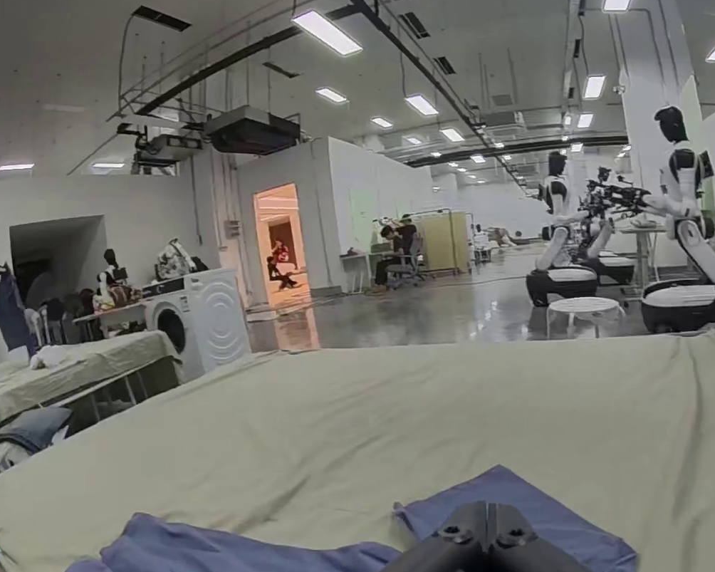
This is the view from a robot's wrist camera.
the point at <164, 181> camera depth (m)	7.83
larger camera distance the point at <497, 350> or the point at <342, 14>	point at <342, 14>
distance camera to the point at <368, 189> (m)	8.71
